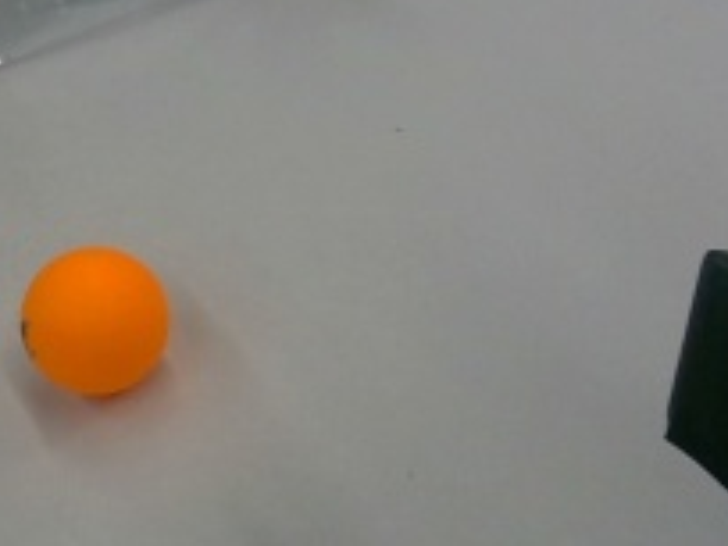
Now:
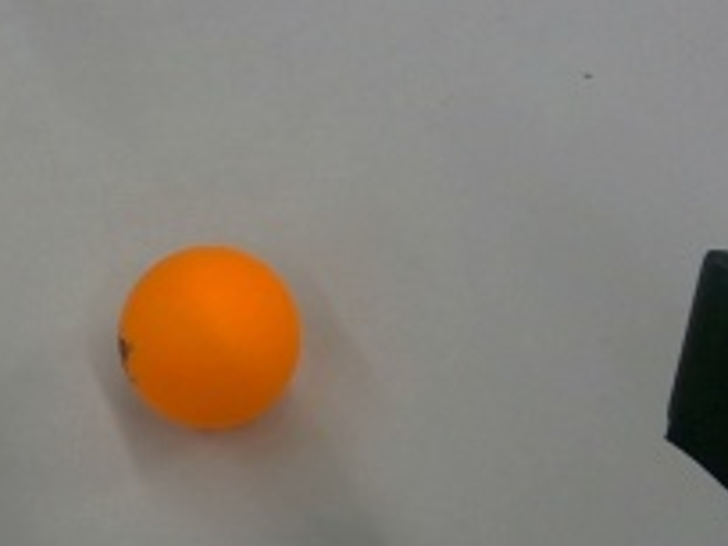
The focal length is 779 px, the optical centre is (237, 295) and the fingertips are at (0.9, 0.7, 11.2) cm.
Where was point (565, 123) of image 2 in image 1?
[385, 163]
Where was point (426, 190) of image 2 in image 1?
[277, 221]
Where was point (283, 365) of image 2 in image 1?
[157, 335]
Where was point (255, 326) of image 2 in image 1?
[132, 302]
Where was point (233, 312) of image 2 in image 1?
[114, 291]
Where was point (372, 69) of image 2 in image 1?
[228, 144]
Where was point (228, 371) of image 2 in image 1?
[109, 331]
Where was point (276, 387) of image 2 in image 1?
[153, 353]
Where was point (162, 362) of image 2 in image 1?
[55, 330]
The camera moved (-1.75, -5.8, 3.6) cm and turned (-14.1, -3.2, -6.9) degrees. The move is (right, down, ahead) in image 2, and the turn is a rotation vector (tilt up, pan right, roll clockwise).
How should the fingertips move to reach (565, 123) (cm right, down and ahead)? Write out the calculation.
Same point in image 1: (385, 163)
Lens distortion: small
Corrected for the turn = (385, 163) rotated by (14.1, 3.2, 6.9) degrees = (472, -26)
Parallax in y = -26 - 123 = -149 px
Pixels from centre = -26 - 295 = -321 px
Depth = (focal length * move down - pixels from centre * move ahead) / parallax = (779 * (-5.8) - (-321) * 3.6) / (-149) = (-4518.2 - (-1155.6)) / (-149) = -3362.6 / (-149) = 22.6 cm
Right of the camera = (x - centre x) * depth / focal length = (565 - 237) * 22.6 / 779 = 9.5 cm
Down from the camera = (y - centre y) * depth / focal length = (123 - 295) * 22.6 / 779 = -5.0 cm
From the fingertips = (right, down, depth) - fingertips = (9.5, -5.0, 22.6) - (0.9, 0.7, 11.2) = (8.6, -5.7, 11.4) cm
Between the fingers? no
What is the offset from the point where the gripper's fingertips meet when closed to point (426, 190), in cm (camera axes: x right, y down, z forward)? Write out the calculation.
Same point in image 1: (277, 221)
Lens distortion: small
Corrected for the turn = (277, 221) rotated by (14.1, 3.2, 6.9) degrees = (346, 27)
Parallax in y = 27 - 190 = -163 px
Pixels from centre = 27 - 295 = -268 px
Depth = (focal length * move down - pixels from centre * move ahead) / parallax = (779 * (-5.8) - (-268) * 3.6) / (-163) = (-4518.2 - (-964.8)) / (-163) = -3553.4 / (-163) = 21.8 cm
Right of the camera = (x - centre x) * depth / focal length = (426 - 237) * 21.8 / 779 = 5.3 cm
Down from the camera = (y - centre y) * depth / focal length = (190 - 295) * 21.8 / 779 = -2.9 cm
From the fingertips = (right, down, depth) - fingertips = (5.3, -2.9, 21.8) - (0.9, 0.7, 11.2) = (4.4, -3.6, 10.6) cm
Between the fingers? no
